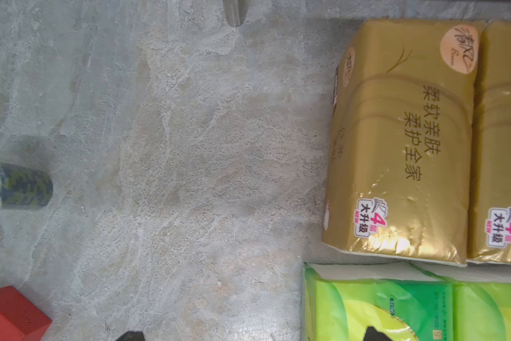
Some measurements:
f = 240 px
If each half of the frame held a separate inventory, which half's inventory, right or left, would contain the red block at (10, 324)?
Left.
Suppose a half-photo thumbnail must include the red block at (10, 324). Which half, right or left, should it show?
Left.
